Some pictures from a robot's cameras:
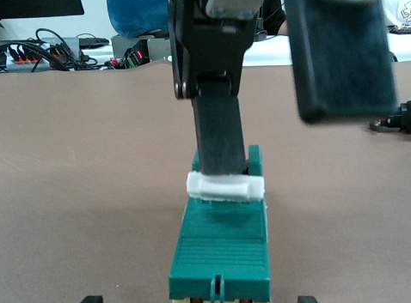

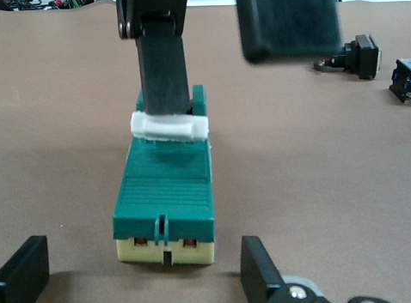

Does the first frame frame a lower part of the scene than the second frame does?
No
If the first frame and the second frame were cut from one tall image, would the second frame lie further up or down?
Down
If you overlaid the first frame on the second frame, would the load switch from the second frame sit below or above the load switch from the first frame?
Above
